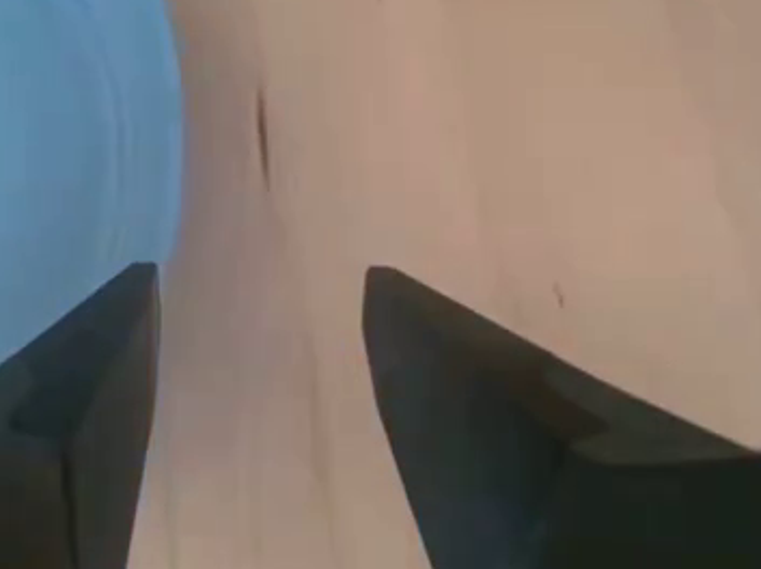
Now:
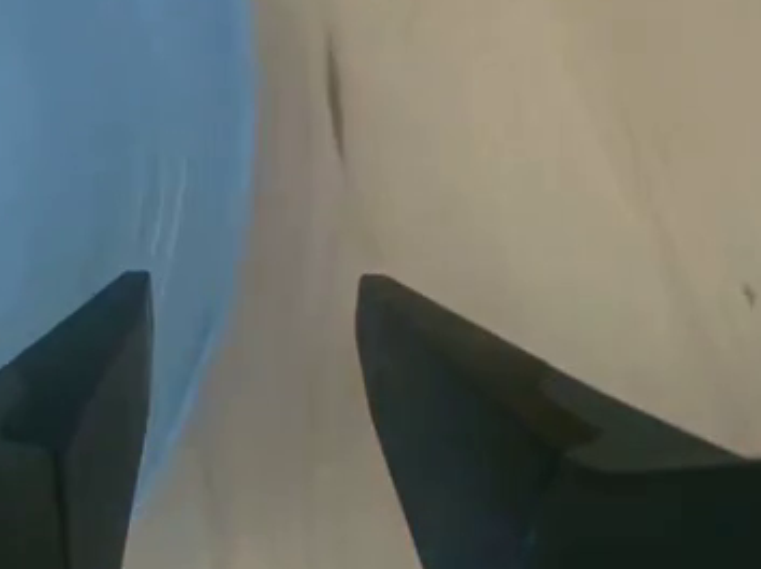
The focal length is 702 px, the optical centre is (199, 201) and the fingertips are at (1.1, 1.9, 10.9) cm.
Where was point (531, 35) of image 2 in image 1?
[412, 80]
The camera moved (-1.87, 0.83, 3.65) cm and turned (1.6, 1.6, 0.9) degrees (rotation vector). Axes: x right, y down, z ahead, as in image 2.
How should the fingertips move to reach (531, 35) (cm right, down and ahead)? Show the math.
Match in image 1: (412, 80)
Lens distortion: small
With the camera's turn undone = (412, 80) rotated by (-1.6, -1.6, -0.9) degrees = (388, 98)
Parallax in x = 388 - 531 = -143 px
Pixels from centre = 388 - 199 = 189 px
Depth = (focal length * move right - pixels from centre * move ahead) / parallax = (702 * (-1.87) - 189 * 3.65) / (-143) = (-1312.74 - 689.85) / (-143) = -2002.59 / (-143) = 14.0 cm
Right of the camera = (x - centre x) * depth / focal length = (531 - 199) * 14.0 / 702 = 6.6 cm
Down from the camera = (y - centre y) * depth / focal length = (35 - 201) * 14.0 / 702 = -3.3 cm
Offset = (right, down, depth) - fingertips = (6.6, -3.3, 14.0) - (1.1, 1.9, 10.9) = (5.5, -5.2, 3.1) cm
Between the fingers? no
